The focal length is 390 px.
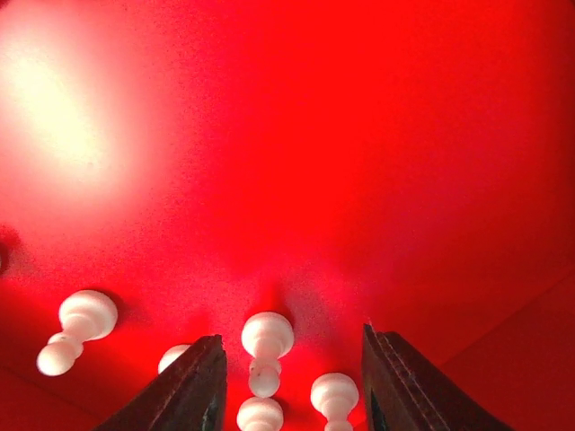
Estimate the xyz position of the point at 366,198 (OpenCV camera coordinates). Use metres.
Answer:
(0.021, -0.004, 0.102)

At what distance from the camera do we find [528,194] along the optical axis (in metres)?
0.10

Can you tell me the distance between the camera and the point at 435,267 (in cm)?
11.0

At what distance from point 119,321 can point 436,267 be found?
3.81 inches

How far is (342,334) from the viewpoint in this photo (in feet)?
0.39

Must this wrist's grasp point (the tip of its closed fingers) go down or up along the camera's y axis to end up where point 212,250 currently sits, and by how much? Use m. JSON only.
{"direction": "up", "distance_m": 0.025}

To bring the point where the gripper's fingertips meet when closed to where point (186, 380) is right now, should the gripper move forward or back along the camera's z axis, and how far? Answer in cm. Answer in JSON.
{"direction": "back", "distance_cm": 2.5}

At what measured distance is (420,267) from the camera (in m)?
0.11

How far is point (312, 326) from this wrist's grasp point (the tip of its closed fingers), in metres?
0.02

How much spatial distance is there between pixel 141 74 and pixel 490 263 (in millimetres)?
105

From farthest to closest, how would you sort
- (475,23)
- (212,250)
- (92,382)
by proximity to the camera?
(92,382) > (212,250) > (475,23)

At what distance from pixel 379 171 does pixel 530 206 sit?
0.04 meters

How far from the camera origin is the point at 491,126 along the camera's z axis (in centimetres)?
9.4

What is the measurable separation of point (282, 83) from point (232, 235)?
1.67 inches

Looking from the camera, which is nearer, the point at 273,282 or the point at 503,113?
the point at 503,113

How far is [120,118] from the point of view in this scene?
0.09 m

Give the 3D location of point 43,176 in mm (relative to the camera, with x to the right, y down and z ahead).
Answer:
(-63, -10, 100)

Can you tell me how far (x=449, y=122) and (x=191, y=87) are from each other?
0.06 m

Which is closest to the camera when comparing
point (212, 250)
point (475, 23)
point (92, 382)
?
point (475, 23)

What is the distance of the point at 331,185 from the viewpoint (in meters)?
0.10

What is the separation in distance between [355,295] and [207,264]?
44mm

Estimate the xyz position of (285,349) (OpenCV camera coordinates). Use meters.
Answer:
(-0.001, 0.040, 0.115)

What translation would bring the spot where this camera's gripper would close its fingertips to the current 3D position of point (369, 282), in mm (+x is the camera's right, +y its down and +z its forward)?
(20, -15, 17)

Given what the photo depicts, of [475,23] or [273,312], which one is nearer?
[475,23]

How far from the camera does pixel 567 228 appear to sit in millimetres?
105

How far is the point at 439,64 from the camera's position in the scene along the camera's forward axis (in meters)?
0.09
